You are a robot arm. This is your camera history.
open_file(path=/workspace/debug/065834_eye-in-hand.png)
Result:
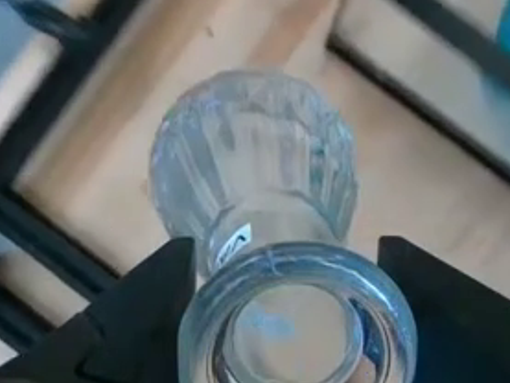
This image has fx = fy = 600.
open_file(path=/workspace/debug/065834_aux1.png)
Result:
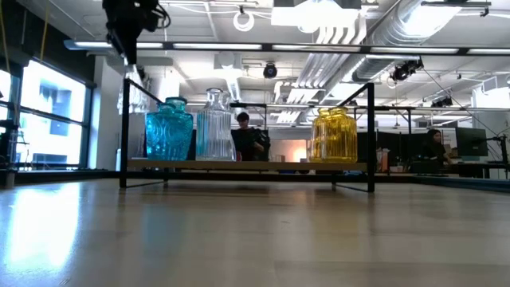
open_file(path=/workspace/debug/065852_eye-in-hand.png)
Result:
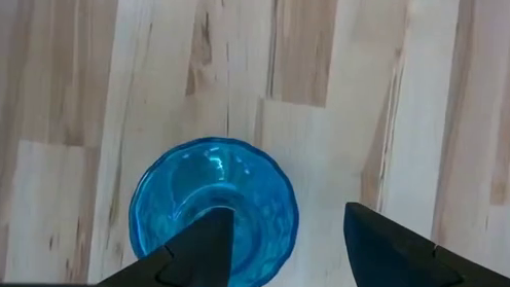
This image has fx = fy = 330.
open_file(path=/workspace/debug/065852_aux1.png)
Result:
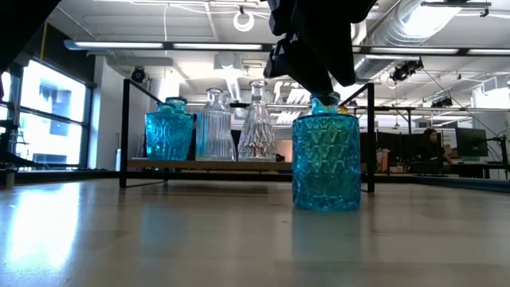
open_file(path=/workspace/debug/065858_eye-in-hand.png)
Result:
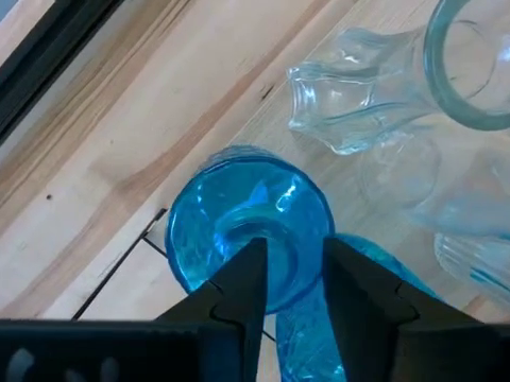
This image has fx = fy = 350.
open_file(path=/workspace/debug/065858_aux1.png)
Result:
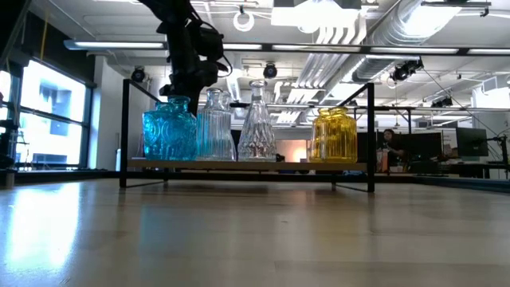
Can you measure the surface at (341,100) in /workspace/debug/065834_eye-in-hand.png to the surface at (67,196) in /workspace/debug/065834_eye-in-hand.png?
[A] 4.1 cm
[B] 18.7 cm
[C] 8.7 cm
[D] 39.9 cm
[B] 18.7 cm
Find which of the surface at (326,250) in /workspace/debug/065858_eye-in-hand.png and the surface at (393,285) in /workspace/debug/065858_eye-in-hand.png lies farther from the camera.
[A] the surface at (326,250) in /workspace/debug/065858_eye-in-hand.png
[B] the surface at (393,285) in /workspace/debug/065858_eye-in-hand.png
[A] the surface at (326,250) in /workspace/debug/065858_eye-in-hand.png
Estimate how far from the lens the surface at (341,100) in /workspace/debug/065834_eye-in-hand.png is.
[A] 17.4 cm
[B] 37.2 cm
[B] 37.2 cm
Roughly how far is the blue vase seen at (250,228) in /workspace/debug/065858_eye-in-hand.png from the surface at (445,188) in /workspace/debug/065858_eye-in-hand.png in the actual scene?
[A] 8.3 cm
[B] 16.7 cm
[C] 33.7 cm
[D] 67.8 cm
[B] 16.7 cm
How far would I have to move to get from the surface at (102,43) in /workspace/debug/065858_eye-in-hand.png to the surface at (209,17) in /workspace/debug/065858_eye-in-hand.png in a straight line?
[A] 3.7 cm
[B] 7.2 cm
[B] 7.2 cm
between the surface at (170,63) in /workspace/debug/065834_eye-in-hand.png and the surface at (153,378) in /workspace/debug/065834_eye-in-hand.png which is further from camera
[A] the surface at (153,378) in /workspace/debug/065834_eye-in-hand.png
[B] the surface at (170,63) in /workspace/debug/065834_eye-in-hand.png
[B] the surface at (170,63) in /workspace/debug/065834_eye-in-hand.png
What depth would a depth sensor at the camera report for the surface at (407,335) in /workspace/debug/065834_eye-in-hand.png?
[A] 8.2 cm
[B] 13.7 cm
[A] 8.2 cm
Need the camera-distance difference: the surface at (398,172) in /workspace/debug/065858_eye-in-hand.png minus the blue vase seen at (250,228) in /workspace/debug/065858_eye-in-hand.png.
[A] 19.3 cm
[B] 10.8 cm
[B] 10.8 cm
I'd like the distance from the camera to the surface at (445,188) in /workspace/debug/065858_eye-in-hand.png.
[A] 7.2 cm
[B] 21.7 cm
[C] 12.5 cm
[B] 21.7 cm
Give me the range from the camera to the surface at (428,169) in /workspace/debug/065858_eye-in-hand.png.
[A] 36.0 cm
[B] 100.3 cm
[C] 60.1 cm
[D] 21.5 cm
[D] 21.5 cm
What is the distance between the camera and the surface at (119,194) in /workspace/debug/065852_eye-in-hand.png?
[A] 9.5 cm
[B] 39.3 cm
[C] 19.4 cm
[C] 19.4 cm
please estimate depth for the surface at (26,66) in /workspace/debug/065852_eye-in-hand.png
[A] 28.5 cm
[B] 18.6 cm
[B] 18.6 cm
